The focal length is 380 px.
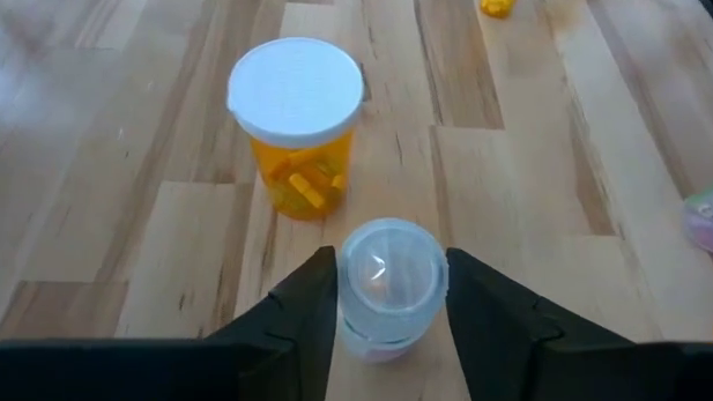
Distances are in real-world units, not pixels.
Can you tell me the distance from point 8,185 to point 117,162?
47mm

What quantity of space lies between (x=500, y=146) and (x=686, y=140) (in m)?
0.115

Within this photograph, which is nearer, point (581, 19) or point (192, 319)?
point (192, 319)

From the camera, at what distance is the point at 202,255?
164 millimetres

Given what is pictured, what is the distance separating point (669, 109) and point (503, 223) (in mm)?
146

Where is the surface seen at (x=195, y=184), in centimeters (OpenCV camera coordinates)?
(-7.7, -0.8, 18.1)

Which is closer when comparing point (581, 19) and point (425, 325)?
point (425, 325)

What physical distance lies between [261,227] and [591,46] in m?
0.246

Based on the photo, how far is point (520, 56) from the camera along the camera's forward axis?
0.240 meters

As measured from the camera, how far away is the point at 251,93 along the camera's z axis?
12.4cm

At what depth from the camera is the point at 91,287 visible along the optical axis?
0.155 meters

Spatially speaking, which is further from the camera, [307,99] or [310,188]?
[310,188]

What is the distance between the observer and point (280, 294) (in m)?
0.075

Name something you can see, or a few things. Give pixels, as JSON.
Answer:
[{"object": "small clear medicine bottle", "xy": [390, 266]}]

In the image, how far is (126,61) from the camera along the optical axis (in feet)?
0.712

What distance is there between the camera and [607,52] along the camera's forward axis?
0.812 ft

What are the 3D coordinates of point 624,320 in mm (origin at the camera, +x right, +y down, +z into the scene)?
(118, 53, 160)

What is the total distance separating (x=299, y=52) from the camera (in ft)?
0.434
